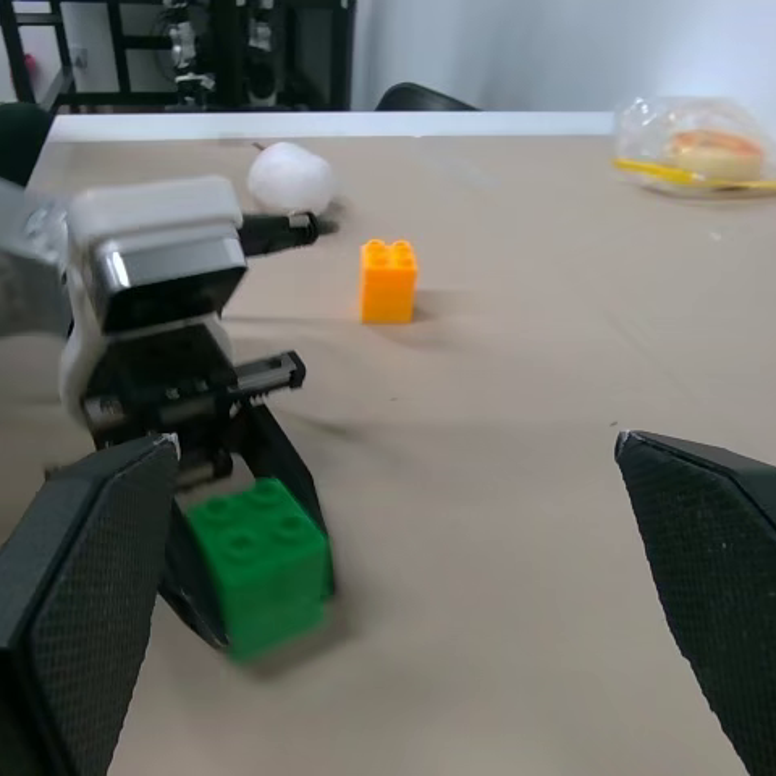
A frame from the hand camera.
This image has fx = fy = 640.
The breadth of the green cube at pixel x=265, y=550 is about 1.4 inches.
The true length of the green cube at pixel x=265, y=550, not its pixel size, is 2.0 inches.
